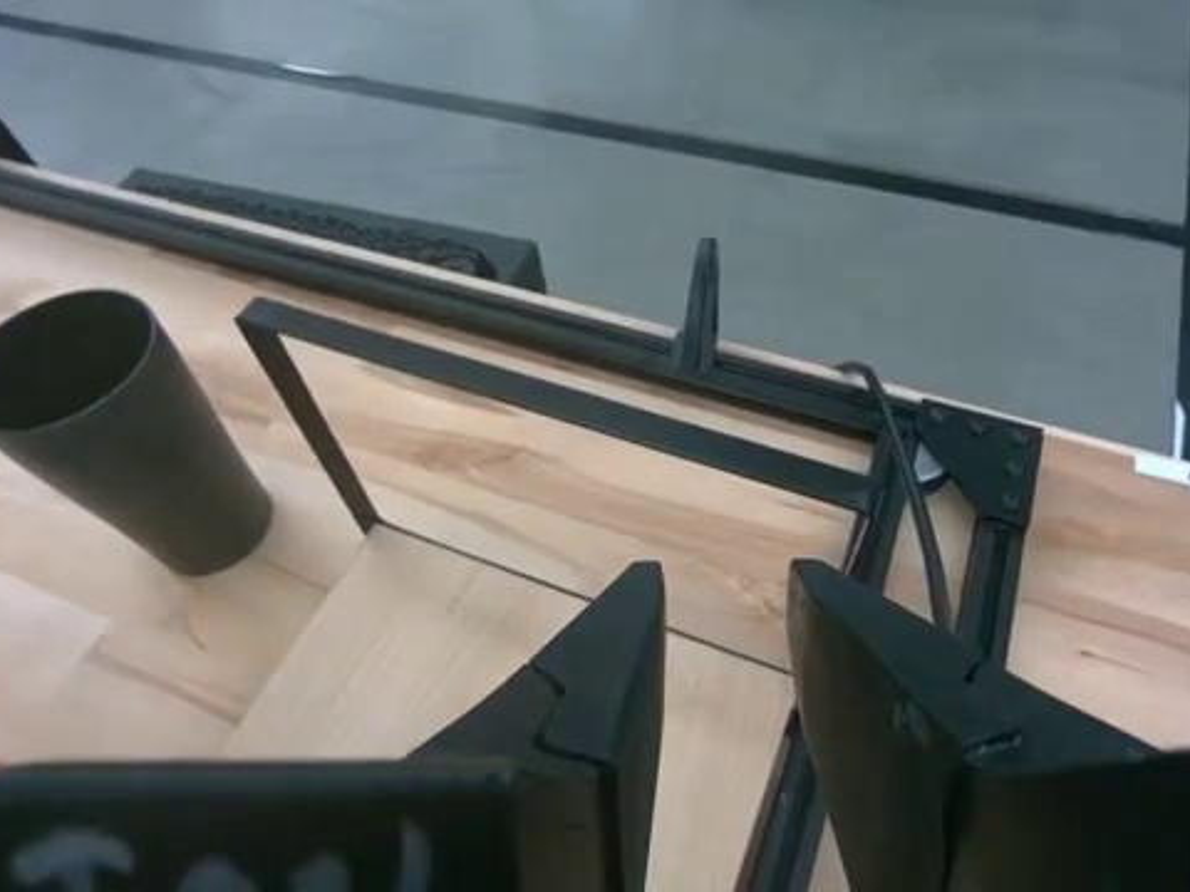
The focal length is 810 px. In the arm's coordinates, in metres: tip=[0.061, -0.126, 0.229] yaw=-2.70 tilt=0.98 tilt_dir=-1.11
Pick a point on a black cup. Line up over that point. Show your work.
Black cup: pixel (112, 427)
Going straight down, the gripper lands at: (690, 850)
Offset right in the image: about -0.221 m
Offset up in the image: about 0.136 m
Image right, in the arm's axes = (cos(yaw), sin(yaw)) = (cos(-2.70), sin(-2.70)) = (-0.904, -0.427)
Image up, in the arm's axes = (-sin(yaw), cos(yaw)) = (0.427, -0.904)
Move = offset right * image right + offset up * image up = -0.221 * (-0.904, -0.427) + 0.136 * (0.427, -0.904) = (0.258, -0.029) m
New position = tip + move = (0.061, -0.126) + (0.258, -0.029) = (0.319, -0.155) m
Distance to move = sqrt(0.258^2 + (-0.029)^2) = 0.260 m
Lined up already (within 0.02 m)? 0.260 >= 0.02, so no
